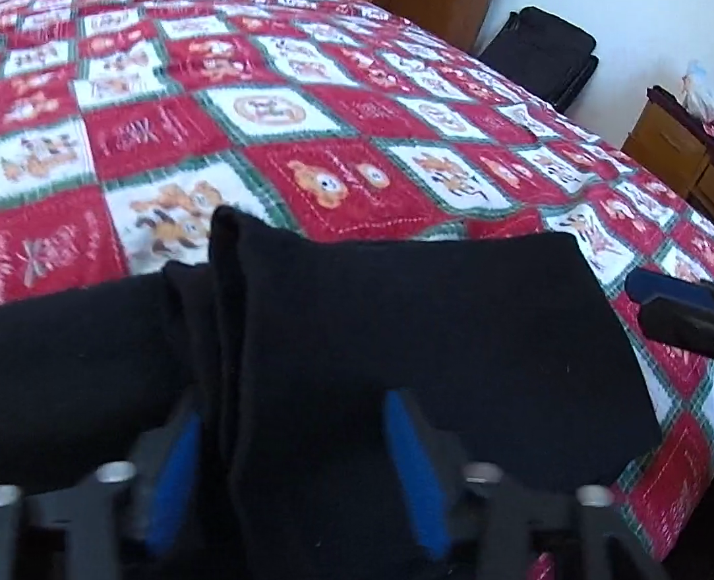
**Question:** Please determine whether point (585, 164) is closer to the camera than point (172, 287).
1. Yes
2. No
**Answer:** 2. No

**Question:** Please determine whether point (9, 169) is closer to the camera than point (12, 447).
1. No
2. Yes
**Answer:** 1. No

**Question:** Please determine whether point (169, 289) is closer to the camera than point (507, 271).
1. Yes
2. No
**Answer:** 1. Yes

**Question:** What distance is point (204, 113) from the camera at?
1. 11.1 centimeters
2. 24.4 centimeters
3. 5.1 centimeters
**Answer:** 2. 24.4 centimeters

